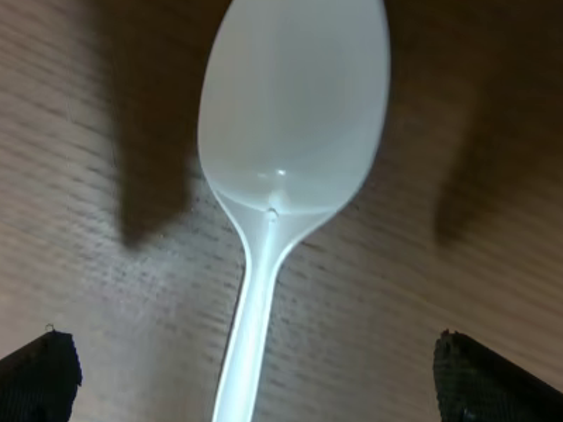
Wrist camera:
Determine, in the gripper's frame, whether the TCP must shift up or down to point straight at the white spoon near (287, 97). up
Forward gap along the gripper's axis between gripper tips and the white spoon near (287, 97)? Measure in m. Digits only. 0.020
